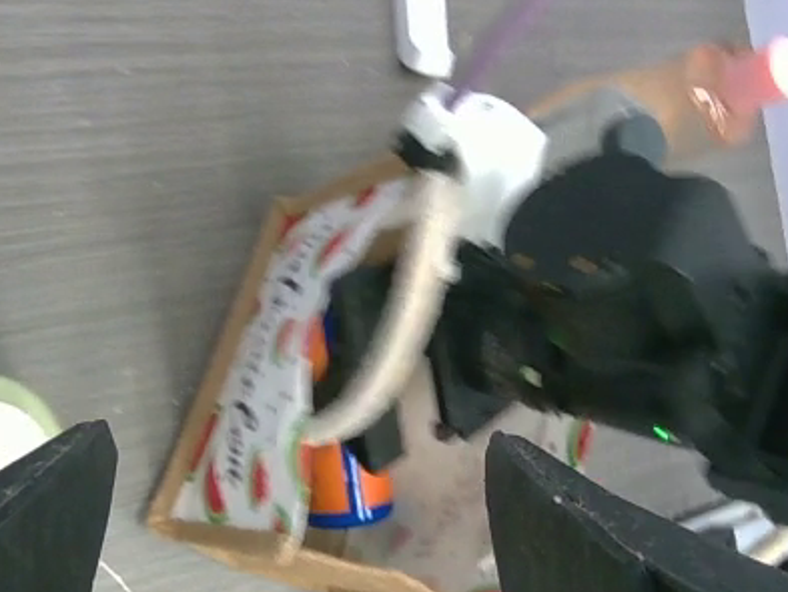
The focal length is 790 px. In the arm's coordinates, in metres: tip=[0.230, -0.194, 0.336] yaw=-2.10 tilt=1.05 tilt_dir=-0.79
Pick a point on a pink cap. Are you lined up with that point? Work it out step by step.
Pink cap: pixel (770, 77)
Spot straight below the gripper: (64, 438)
Error right in the picture ~ 0.325 m
Error up in the picture ~ 0.193 m
Picture right, in the arm's axes = (cos(yaw), sin(yaw)) = (cos(-2.10), sin(-2.10)) = (-0.505, -0.863)
Picture up, in the arm's axes = (-sin(yaw), cos(yaw)) = (0.863, -0.505)
Move = error right * picture right + error up * picture up = 0.325 * (-0.505, -0.863) + 0.193 * (0.863, -0.505) = (0.002, -0.378) m
Goal = tip + move = (0.230, -0.194) + (0.002, -0.378) = (0.232, -0.572) m
Length of the move = sqrt(0.002**2 + (-0.378)**2) = 0.378 m
Lined up (within 0.02 m)? 0.378 >= 0.02, so no
